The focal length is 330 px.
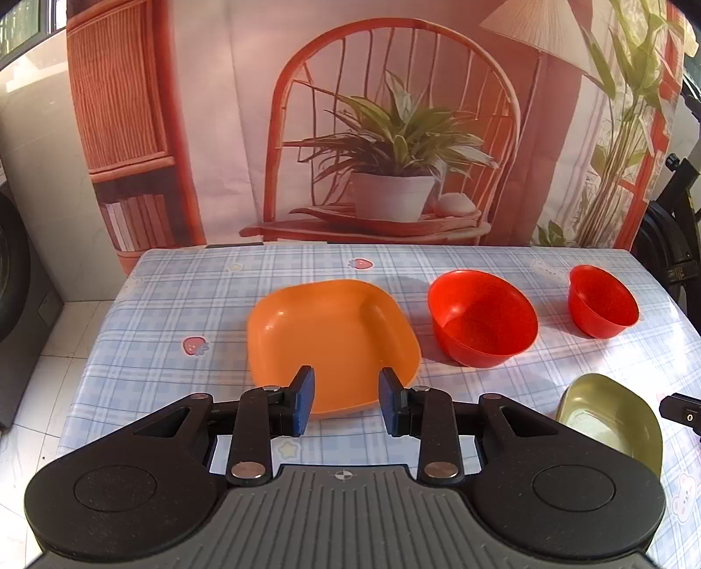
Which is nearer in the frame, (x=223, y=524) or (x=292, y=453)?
(x=223, y=524)

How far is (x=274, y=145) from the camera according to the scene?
1.465 ft

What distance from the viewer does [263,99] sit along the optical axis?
393 mm

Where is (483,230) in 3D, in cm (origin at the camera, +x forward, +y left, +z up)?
(60.2, -27.7, 13.1)

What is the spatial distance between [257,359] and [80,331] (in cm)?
113.6

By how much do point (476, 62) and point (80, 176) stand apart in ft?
3.511

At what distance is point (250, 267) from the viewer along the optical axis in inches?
16.19

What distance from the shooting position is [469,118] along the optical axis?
0.435 m

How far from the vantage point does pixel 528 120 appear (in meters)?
0.436

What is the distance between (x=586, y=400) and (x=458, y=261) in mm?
261

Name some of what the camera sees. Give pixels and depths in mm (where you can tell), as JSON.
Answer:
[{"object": "table", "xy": [175, 307], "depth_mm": 353}, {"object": "dark appliance", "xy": [13, 280]}, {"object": "orange plate", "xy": [329, 342], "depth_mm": 323}, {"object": "green plate", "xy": [609, 416], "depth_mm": 240}]

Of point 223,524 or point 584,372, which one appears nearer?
point 223,524

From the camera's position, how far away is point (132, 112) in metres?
0.359

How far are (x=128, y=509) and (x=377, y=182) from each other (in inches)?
20.42

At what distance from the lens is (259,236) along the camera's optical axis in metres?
0.555

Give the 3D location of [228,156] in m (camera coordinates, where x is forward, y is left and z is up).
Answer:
(0.445, 0.175, 0.213)

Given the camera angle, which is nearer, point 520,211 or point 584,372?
point 584,372

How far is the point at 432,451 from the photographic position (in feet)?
0.218
